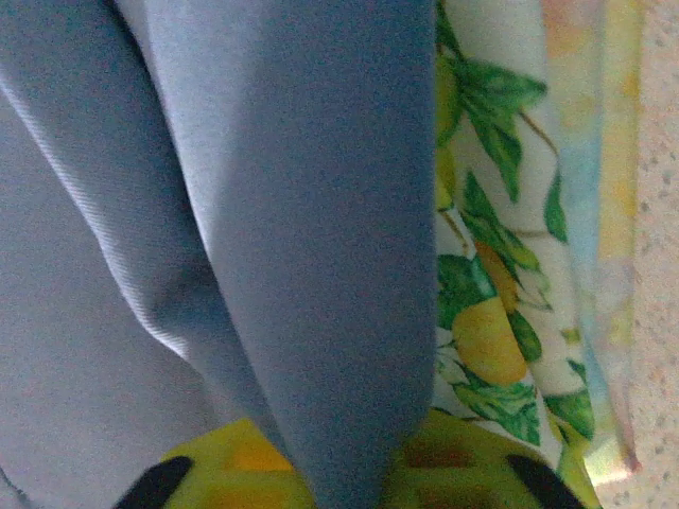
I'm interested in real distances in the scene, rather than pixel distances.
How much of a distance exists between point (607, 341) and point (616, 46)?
0.084 metres

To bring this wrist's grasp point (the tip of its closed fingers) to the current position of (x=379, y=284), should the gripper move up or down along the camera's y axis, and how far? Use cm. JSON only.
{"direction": "up", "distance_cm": 3.1}

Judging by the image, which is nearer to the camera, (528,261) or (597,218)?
(528,261)

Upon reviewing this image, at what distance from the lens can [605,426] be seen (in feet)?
0.418

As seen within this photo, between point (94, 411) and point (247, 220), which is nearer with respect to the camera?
point (247, 220)

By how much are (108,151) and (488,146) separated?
0.229 feet

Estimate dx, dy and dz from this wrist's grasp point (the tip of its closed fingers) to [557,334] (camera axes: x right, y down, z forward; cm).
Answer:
(4.8, -1.7, 0.0)

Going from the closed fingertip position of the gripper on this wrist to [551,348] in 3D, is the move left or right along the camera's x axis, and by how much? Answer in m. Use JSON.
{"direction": "right", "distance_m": 0.047}

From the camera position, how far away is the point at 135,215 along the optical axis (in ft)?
0.231

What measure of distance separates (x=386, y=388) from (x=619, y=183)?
0.101 metres

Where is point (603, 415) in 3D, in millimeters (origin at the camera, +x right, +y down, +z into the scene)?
(80, 48, 126)

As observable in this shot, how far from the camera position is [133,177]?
0.227 feet

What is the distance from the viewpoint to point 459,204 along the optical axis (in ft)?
0.301

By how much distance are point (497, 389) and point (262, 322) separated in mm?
65

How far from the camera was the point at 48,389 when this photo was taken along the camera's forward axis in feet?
0.398

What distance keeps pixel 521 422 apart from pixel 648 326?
0.239 ft

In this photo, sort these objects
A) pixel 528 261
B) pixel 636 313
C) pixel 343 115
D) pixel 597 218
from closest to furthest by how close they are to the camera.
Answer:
pixel 343 115 → pixel 528 261 → pixel 597 218 → pixel 636 313

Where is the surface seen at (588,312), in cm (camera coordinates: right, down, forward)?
(7.1, 1.5, 11.8)

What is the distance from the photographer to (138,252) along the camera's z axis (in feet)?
0.235

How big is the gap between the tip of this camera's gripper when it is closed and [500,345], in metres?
0.038

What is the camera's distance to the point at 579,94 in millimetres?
105

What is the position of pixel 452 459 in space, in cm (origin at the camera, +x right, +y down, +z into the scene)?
(1.9, 3.4, 6.9)

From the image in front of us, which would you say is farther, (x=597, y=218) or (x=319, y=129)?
(x=597, y=218)

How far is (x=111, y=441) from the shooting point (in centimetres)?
12.6

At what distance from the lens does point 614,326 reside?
0.127 meters

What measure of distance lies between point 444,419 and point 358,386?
0.025m

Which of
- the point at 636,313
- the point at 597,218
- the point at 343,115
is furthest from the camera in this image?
the point at 636,313
